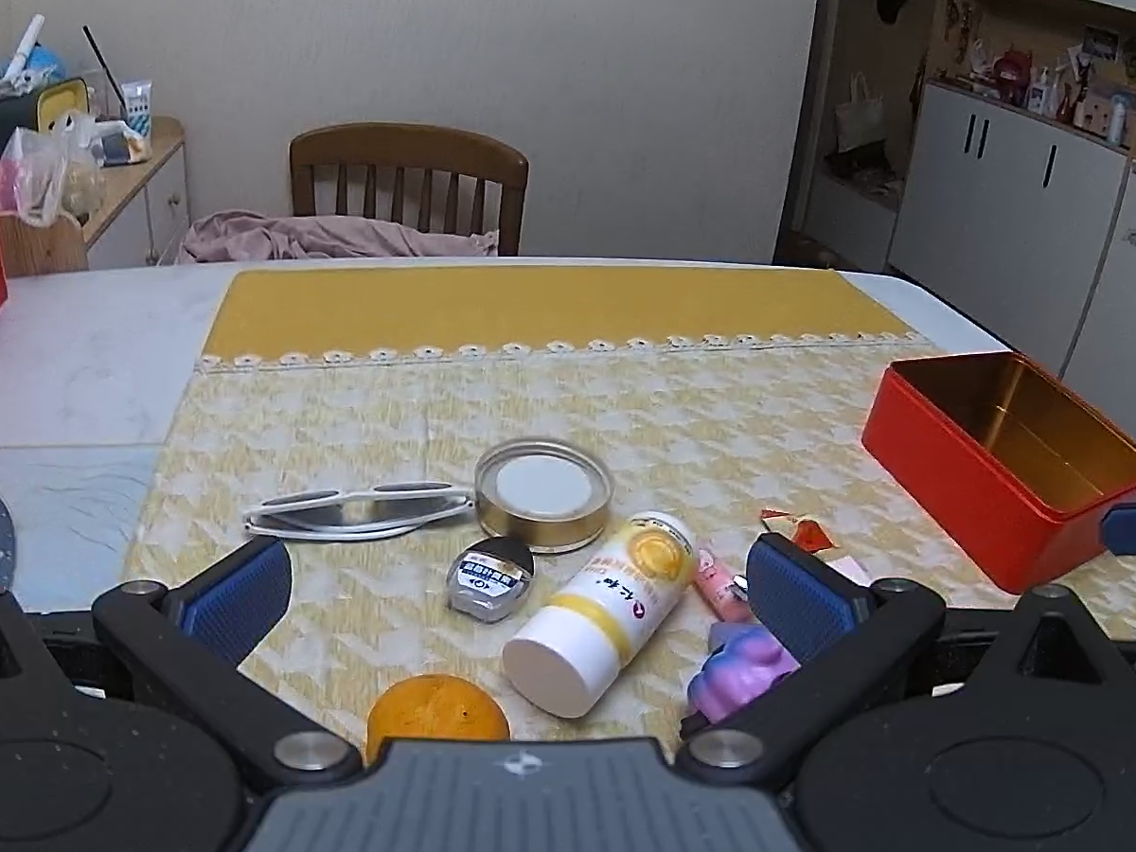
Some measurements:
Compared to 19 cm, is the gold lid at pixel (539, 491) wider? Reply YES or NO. NO
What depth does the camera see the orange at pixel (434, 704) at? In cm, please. about 23.0 cm
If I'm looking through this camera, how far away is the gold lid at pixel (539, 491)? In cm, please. about 39.0 cm
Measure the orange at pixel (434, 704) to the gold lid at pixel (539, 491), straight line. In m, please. about 0.172 m
